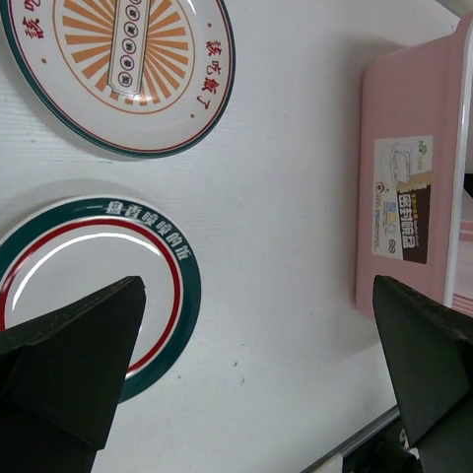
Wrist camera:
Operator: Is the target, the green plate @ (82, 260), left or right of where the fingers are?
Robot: left
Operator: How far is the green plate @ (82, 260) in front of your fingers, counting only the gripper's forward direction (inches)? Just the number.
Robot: 3.8
